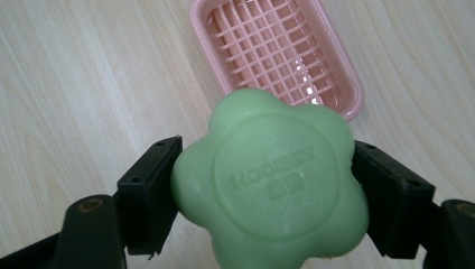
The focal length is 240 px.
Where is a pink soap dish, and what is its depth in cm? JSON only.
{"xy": [272, 47], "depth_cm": 17.8}
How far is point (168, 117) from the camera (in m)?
0.189
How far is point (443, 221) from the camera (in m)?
0.060
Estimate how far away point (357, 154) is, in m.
0.083
